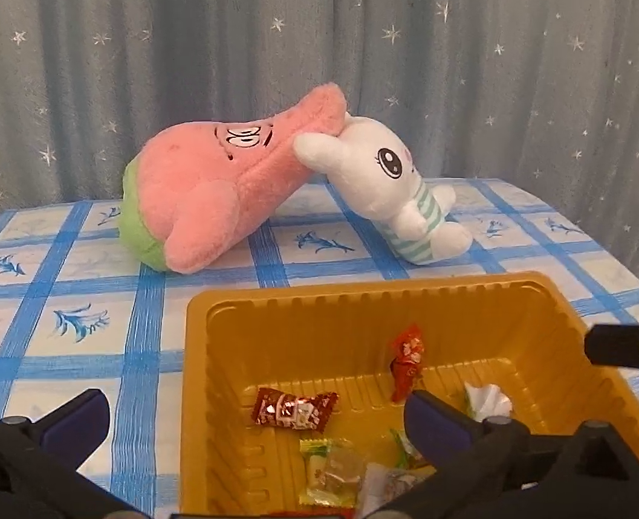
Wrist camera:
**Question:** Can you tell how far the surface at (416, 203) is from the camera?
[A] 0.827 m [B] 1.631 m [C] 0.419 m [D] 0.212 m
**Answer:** C

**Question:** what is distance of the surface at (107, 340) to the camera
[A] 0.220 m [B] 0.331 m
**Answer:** B

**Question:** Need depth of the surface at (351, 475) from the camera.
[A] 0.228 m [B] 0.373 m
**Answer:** A

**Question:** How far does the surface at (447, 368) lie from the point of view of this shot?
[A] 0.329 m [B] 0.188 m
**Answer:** A

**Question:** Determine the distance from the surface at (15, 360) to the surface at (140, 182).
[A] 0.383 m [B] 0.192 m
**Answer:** B

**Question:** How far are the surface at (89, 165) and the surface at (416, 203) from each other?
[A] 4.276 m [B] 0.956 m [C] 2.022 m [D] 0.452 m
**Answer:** D

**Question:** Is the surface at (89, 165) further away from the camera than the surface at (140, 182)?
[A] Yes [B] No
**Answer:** A

